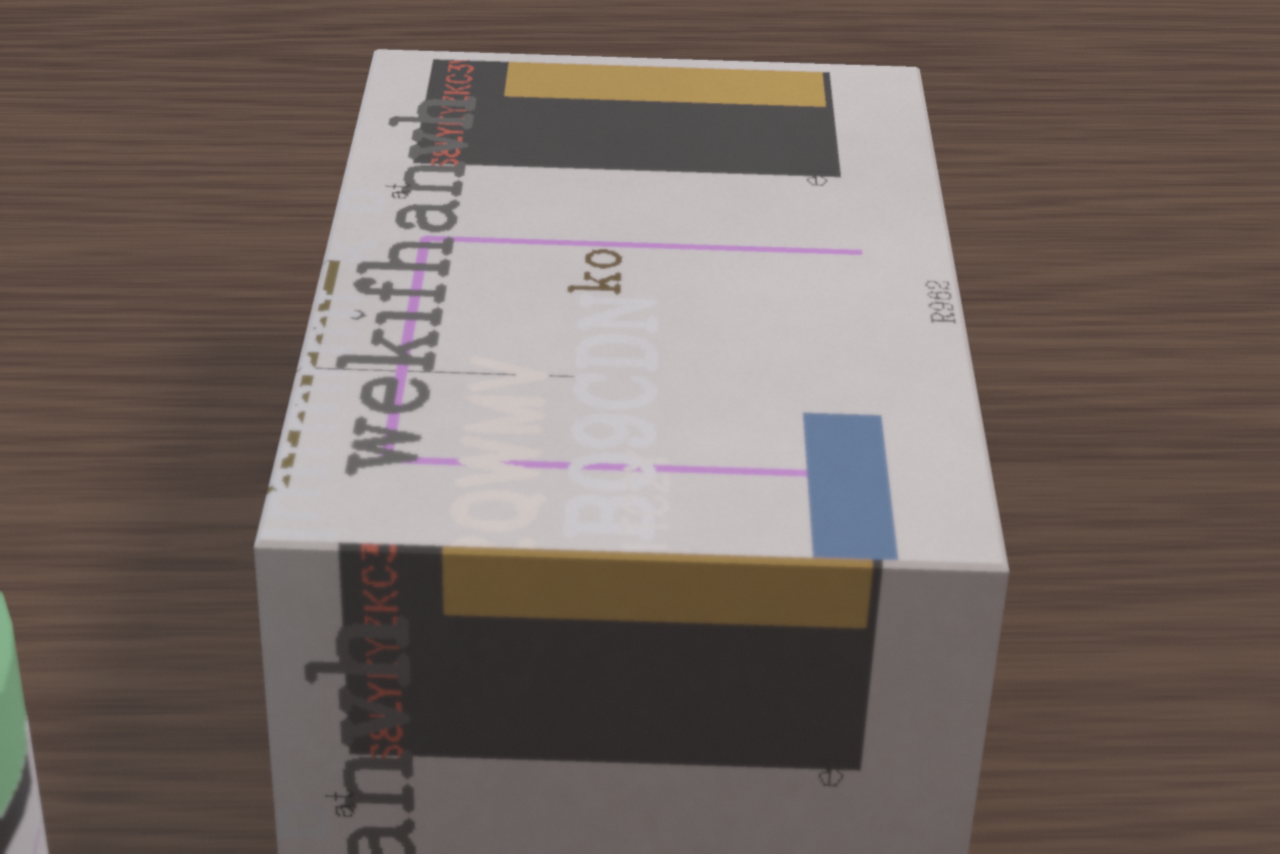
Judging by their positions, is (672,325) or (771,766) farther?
(672,325)

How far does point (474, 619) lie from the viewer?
33.5 centimetres

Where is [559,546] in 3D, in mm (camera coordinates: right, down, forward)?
(-11, 16, 329)

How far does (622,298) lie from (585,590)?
67 mm

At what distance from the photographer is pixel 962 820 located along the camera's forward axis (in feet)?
1.17

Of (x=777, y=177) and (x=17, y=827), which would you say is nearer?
(x=17, y=827)

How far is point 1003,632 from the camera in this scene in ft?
1.40

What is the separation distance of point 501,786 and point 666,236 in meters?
0.10

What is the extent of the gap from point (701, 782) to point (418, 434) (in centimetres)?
6.5

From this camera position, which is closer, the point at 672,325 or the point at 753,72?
the point at 672,325

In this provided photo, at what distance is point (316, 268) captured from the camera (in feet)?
1.72

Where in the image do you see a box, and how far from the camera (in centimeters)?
(632, 473), 34.4 centimeters

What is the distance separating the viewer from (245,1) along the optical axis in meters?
0.63

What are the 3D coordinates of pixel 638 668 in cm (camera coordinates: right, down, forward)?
(0.0, 3.4, 33.9)

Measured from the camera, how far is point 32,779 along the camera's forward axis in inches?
10.96

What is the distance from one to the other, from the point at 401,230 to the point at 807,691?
11.0 cm

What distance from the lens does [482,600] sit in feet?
1.09

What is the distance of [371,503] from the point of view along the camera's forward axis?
336 mm
